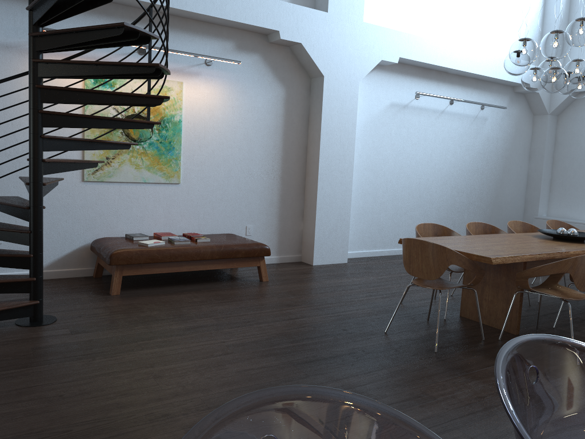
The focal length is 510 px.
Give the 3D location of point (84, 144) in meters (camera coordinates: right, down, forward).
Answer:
(-1.76, -0.64, 4.29)

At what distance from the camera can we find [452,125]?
337 inches

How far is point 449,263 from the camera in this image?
12.7 feet

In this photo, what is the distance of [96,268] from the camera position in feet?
18.3

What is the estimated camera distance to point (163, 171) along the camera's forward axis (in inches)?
236

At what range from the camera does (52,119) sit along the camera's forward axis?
3959 millimetres

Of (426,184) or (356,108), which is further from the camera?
(426,184)

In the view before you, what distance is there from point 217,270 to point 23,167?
2.45 meters

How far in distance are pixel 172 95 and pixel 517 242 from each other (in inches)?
160

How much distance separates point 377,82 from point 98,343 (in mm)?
5579

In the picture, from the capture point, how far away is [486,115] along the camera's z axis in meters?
8.99

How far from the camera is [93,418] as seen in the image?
8.62 feet

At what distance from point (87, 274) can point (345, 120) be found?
3.84 metres

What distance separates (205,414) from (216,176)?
3.99 m

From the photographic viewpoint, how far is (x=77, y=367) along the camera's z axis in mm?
3247

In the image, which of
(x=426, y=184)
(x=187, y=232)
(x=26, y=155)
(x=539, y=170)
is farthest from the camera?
(x=539, y=170)

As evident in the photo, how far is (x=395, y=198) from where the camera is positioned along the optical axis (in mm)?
8055

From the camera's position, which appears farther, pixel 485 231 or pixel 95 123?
pixel 485 231

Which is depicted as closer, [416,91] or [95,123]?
[95,123]

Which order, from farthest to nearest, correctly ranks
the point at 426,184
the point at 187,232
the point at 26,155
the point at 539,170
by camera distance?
the point at 539,170 → the point at 426,184 → the point at 187,232 → the point at 26,155

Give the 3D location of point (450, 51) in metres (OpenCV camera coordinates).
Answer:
(2.46, -2.62, 7.89)

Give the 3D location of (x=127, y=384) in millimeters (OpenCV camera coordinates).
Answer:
(-990, 990, 3043)

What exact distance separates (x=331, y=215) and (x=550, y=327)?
3.18 metres
